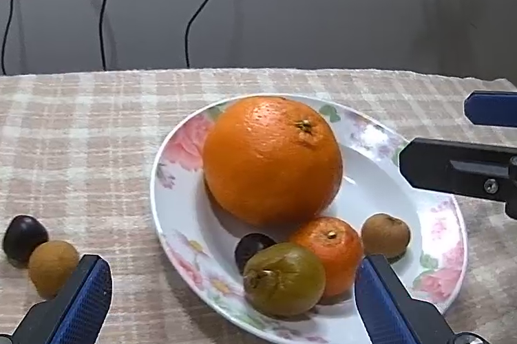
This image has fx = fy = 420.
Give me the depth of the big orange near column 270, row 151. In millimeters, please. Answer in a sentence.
Looking through the camera, the big orange near column 270, row 151 is about 196 millimetres away.

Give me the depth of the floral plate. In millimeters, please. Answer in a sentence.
Looking through the camera, the floral plate is about 200 millimetres away.

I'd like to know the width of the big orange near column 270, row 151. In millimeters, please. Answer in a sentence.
Width-wise, the big orange near column 270, row 151 comes in at 70 millimetres.

